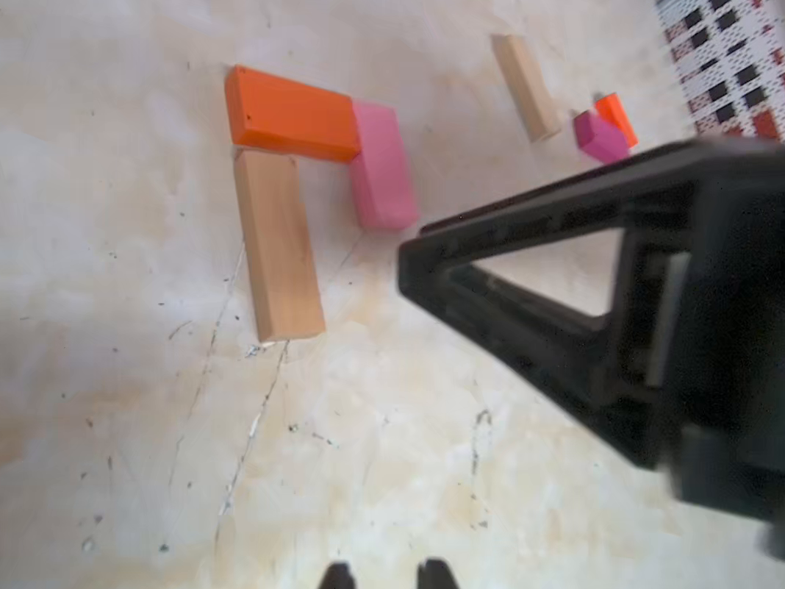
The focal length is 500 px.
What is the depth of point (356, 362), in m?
0.229
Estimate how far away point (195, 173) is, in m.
0.205
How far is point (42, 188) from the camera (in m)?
0.169
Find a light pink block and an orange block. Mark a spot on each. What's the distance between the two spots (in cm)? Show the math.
Light pink block: pixel (383, 193), depth ≈ 24.6 cm
Orange block: pixel (289, 117), depth ≈ 22.4 cm
Offset across the image ≈ 5.0 cm
Depth offset = 24.6 - 22.4 = 2.2 cm
Distance = √(offset across the image² + depth offset²) = √(5.0² + 2.2²) = 5.5 cm
